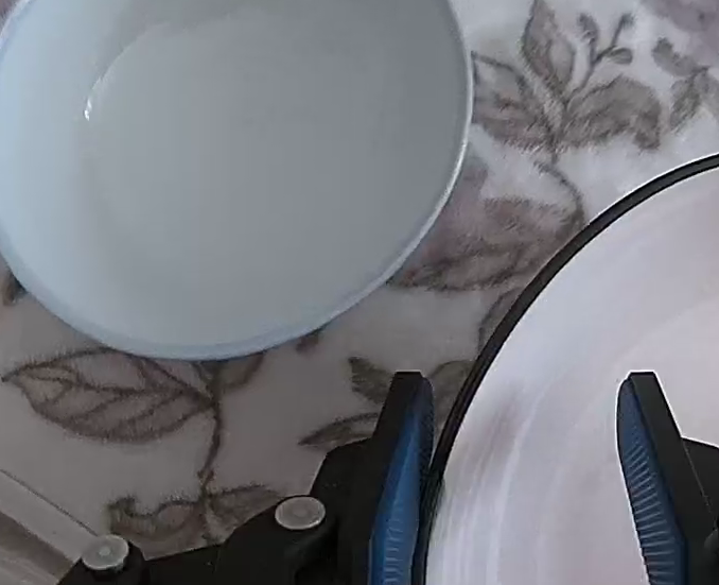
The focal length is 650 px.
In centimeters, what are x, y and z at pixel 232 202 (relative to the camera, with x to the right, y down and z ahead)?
(-3.2, -2.1, 15.7)

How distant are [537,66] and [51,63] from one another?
14.3 centimetres

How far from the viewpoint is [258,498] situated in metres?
0.168

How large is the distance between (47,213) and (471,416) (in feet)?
0.341

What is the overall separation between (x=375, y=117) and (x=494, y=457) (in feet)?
0.267

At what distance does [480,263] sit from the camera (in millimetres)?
178

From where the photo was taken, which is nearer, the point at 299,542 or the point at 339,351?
the point at 299,542

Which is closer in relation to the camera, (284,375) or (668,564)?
(668,564)

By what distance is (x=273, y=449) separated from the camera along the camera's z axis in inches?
6.71

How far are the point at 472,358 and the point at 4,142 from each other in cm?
13.2

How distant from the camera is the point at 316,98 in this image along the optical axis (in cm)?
15.7

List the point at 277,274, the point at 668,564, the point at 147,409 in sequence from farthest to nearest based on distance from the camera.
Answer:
the point at 147,409, the point at 277,274, the point at 668,564

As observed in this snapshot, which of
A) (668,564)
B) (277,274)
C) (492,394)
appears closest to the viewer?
(668,564)

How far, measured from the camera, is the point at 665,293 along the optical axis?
14.0cm

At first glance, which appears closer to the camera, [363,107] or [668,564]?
[668,564]

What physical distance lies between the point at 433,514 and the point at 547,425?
0.041 m

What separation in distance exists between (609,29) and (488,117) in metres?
0.057

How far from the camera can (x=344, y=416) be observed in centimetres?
17.3

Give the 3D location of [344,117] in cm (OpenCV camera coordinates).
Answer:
(-0.5, -4.2, 15.5)

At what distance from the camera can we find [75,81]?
0.149 metres

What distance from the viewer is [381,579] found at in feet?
0.252

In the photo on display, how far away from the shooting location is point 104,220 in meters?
0.154

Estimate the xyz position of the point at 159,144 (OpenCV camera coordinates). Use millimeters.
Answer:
(-52, -35, 157)
